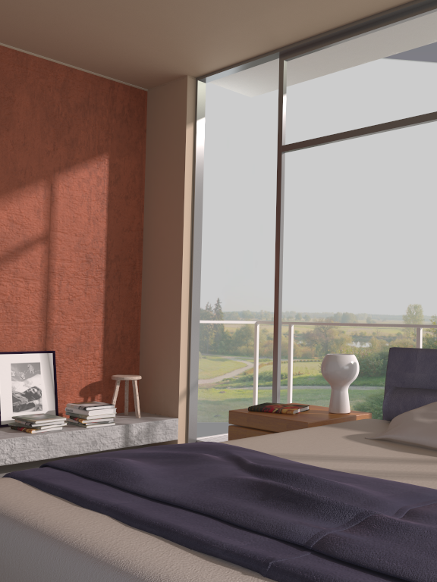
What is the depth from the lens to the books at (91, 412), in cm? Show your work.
Edge pixels: (66, 414), (116, 411)
Real size parallel to the image plane ≈ 38.7 cm
Apparent size = √((116 − 66)² + (414 − 411)²) = 50 px
Focal length ≈ 670 px
Depth = focal length × real size ÷ apparent size = 670 × 38.7 ÷ 50 = 518.6 cm
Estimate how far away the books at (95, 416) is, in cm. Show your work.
Edge pixels: (66, 414), (115, 416)
Real size parallel to the image plane ≈ 38.1 cm
Apparent size = √((115 − 66)² + (416 − 414)²) = 49 px
Depth = focal length × real size ÷ apparent size = 670 × 38.1 ÷ 49 = 521.0 cm
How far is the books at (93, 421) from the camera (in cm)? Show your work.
Edge pixels: (66, 421), (114, 421)
Real size parallel to the image plane ≈ 37.1 cm
Apparent size = 114 − 66 = 48 px
Depth = focal length × real size ÷ apparent size = 670 × 37.1 ÷ 48 = 517.9 cm
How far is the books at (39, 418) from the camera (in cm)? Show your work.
Edge pixels: (15, 421), (65, 417)
Real size parallel to the image plane ≈ 36.5 cm
Apparent size = √((65 − 15)² + (421 − 417)²) = 50 px
Depth = focal length × real size ÷ apparent size = 670 × 36.5 ÷ 50 = 489.1 cm
